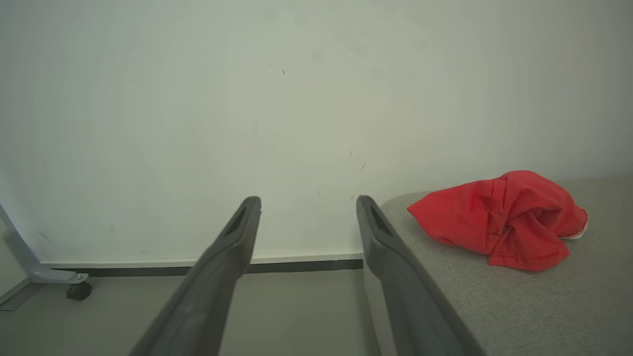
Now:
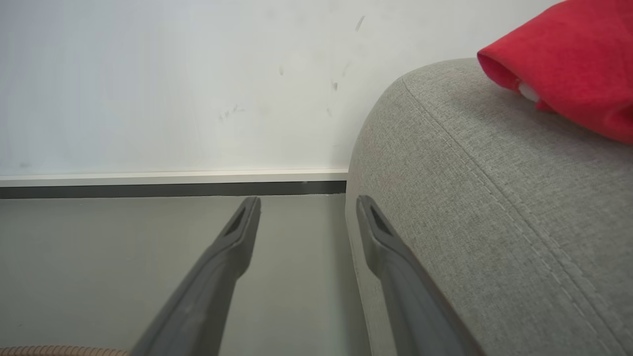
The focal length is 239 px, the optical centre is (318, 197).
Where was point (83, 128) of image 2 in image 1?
[195, 232]
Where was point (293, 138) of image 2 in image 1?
[325, 232]
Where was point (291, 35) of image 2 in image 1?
[323, 180]
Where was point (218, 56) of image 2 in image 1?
[283, 191]
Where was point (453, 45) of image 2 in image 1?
[415, 176]
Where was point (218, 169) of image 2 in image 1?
[275, 254]
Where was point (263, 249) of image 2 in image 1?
[308, 310]
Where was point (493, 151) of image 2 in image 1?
[410, 250]
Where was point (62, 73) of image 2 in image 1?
[192, 202]
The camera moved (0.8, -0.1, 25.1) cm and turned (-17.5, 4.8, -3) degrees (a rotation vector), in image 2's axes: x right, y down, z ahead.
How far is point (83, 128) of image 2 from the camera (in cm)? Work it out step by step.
Same point in image 1: (195, 232)
Lens distortion: too large to triangulate
Depth ≈ 42.1 cm
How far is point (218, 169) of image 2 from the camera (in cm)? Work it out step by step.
Same point in image 1: (275, 254)
Lens distortion: small
Without the rotation = (275, 254) rotated by (17.5, -4.8, 3) degrees = (254, 177)
Shift in x = 254 - 218 = 36 px
Pixels from centre = 254 - 318 = -64 px
Depth = (focal length · move right - pixels from centre · move ahead) / shift = (239 · 0.8 - (-64) · 25.1) / 36 = (191.2 - (-1606.4)) / 36 = 1797.6 / 36 = 49.9 cm
